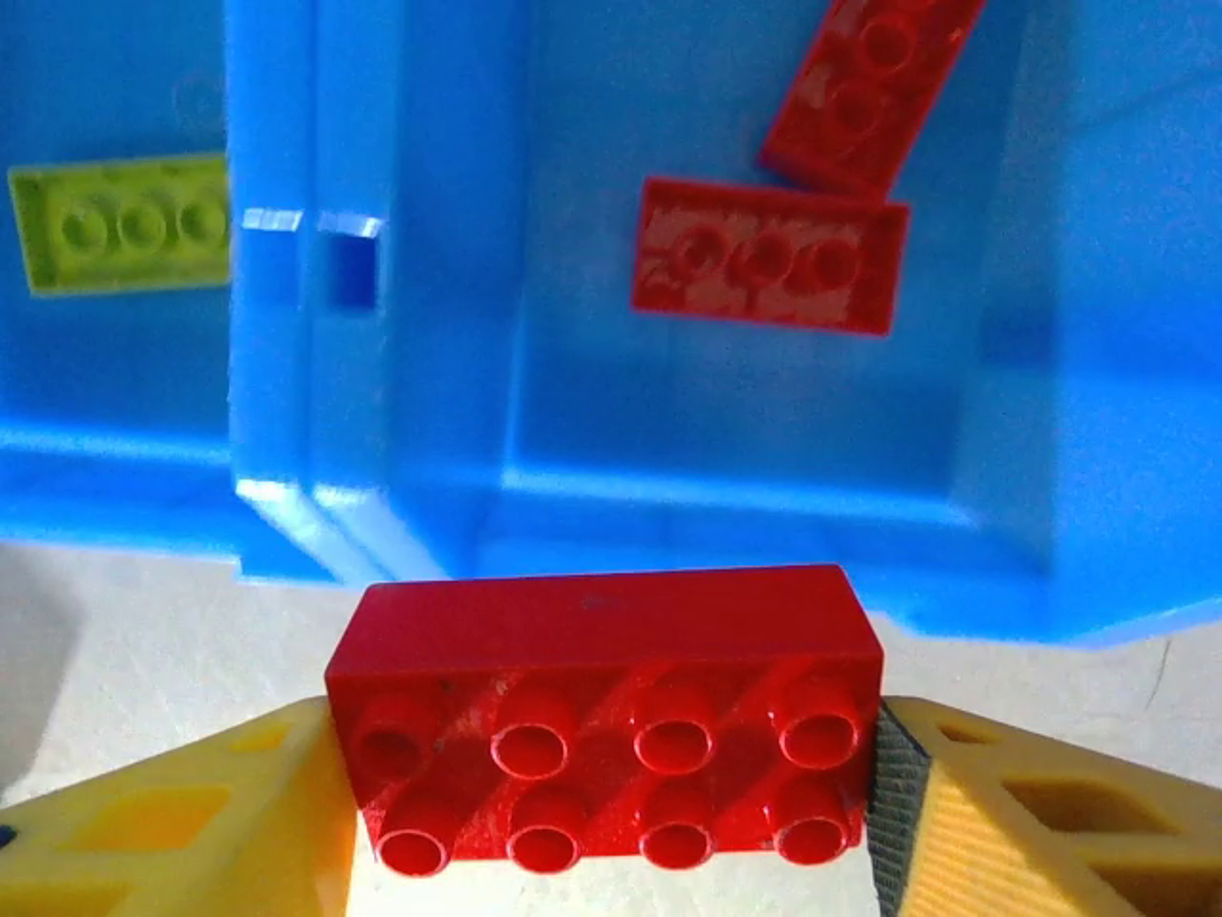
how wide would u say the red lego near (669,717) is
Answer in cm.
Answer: 3 cm
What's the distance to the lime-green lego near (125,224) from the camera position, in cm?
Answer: 19 cm
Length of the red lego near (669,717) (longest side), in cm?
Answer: 6 cm
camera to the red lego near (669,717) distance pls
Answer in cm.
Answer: 8 cm
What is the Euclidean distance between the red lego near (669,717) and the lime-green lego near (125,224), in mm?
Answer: 195 mm
